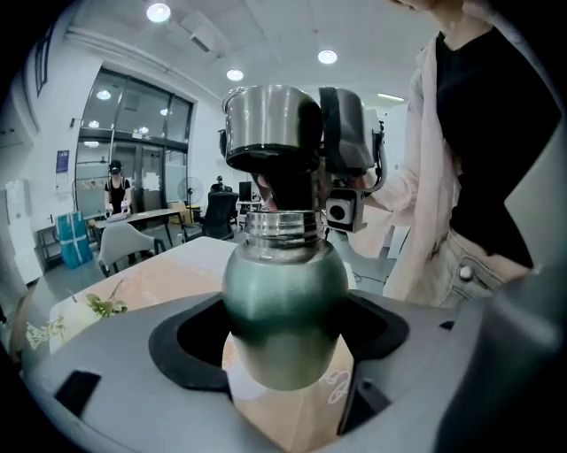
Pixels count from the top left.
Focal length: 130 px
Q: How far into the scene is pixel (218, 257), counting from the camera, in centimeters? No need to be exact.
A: That's 46 centimeters.
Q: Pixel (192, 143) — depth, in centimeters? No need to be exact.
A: Approximately 381 centimeters.
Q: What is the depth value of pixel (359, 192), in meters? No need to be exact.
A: The depth is 0.14 meters.
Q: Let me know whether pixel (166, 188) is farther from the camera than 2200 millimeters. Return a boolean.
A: true
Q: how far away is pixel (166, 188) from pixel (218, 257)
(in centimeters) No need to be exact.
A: Estimated: 485 centimeters.
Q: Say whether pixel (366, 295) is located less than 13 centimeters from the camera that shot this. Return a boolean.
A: true
